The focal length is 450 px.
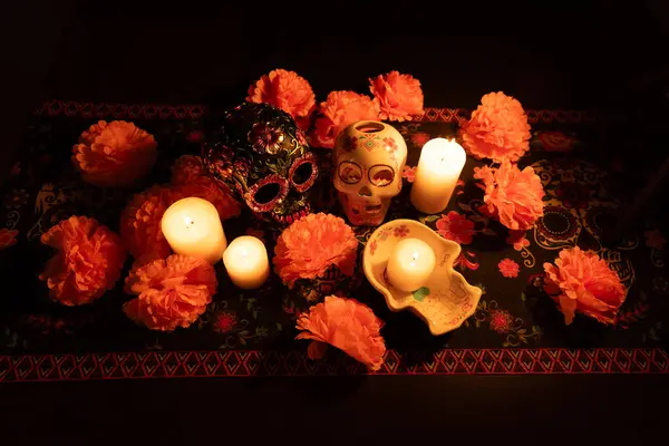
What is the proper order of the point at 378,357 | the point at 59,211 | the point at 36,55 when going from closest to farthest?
the point at 378,357 → the point at 59,211 → the point at 36,55

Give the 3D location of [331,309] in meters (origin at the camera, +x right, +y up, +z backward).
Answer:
(0.00, -0.14, -0.73)

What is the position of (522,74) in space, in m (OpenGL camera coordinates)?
(0.49, 0.39, -1.19)

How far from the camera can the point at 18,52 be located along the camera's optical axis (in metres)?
1.17

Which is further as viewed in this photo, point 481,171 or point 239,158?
point 481,171

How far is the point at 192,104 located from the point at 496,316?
2.71ft

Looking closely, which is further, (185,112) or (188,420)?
(185,112)

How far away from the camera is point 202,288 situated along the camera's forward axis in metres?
0.77

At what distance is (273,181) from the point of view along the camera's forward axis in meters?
0.76

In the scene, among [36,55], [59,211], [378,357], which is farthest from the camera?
[36,55]

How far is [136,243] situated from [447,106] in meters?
0.76

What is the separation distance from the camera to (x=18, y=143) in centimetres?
100

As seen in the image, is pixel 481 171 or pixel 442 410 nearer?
pixel 442 410

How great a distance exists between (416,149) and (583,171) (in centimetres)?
37

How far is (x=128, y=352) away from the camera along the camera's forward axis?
0.78 metres

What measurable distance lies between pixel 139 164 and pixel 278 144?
349 millimetres

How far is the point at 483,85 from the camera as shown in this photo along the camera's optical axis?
1159 mm

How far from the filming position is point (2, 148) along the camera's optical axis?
106 centimetres

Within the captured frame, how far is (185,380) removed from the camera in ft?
2.51

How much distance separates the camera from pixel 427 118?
3.49 ft

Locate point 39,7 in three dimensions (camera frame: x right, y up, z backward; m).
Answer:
(-0.79, 0.58, -1.22)

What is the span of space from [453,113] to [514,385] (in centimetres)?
62

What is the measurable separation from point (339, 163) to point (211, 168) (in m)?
0.22
